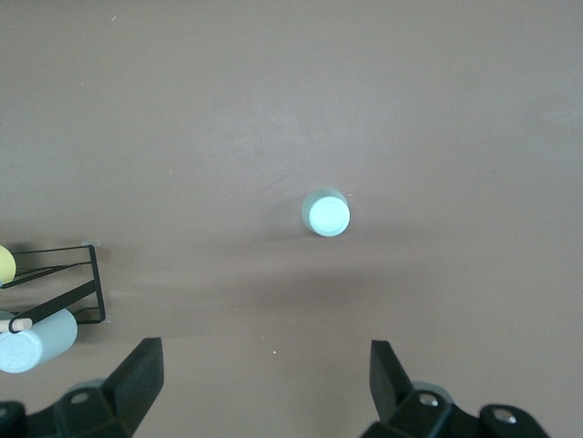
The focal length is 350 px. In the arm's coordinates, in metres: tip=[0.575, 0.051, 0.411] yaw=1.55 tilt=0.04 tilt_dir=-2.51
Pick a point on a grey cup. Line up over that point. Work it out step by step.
Grey cup: pixel (36, 340)
Going straight down, the gripper lands at: (290, 235)
Gap right in the image ≈ -0.317 m
Gap up in the image ≈ -0.112 m
Image right, in the arm's axes = (cos(yaw), sin(yaw)) = (cos(1.55), sin(1.55)) = (0.021, 1.000)
Image up, in the arm's axes = (-sin(yaw), cos(yaw)) = (-1.000, 0.021)
Move = gap right · image right + gap up · image up = -0.317 · (0.021, 1.000) + (-0.112) · (-1.000, 0.021) = (0.105, -0.319) m
New position = tip + move = (0.575, 0.051) + (0.105, -0.319) = (0.680, -0.268) m
Length of the move = √(0.105² + (-0.319)²) = 0.336 m
Lined up to begin with (within 0.02 m)? 0.336 ≥ 0.02, so no
